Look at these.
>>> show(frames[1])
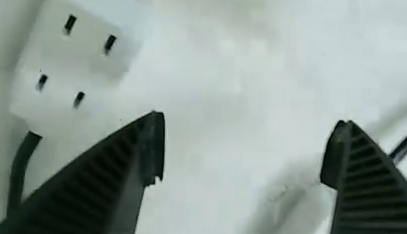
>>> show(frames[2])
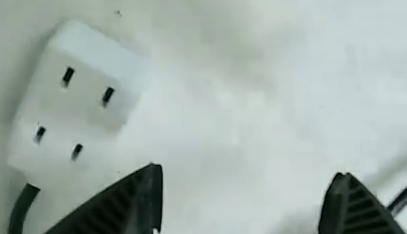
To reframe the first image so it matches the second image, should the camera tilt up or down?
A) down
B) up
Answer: B
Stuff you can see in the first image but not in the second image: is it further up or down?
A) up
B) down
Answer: B
